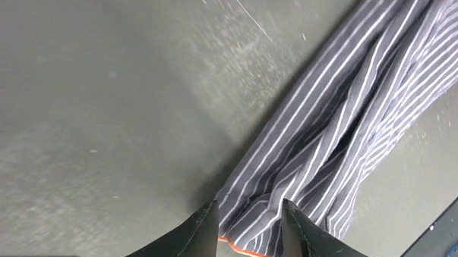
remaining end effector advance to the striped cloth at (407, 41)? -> 0.090 m.
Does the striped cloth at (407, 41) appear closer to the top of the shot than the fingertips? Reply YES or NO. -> YES.
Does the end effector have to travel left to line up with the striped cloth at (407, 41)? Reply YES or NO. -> NO.
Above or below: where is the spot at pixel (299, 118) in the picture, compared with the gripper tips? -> Above.
